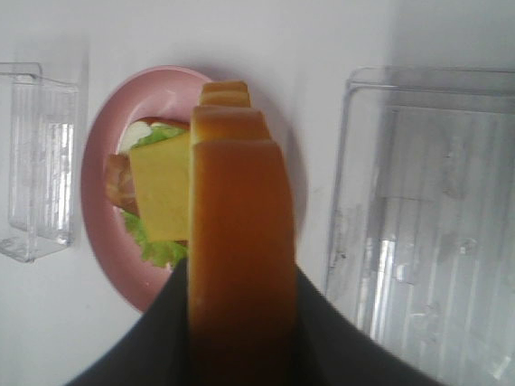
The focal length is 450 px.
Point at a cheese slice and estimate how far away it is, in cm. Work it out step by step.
Location: (160, 164)
Opposite edges: (159, 142), (159, 240)
Size in pixels = 240 - 142 = 98 px
Actual size: about 7.8 cm
Depth = focal length * actual size / size in pixels = 450 * 7.8 / 98 = 35.8 cm
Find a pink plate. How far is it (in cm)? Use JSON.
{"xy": [160, 91], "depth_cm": 38.3}
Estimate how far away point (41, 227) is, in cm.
50.4
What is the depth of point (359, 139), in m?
0.303
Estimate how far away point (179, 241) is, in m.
0.353
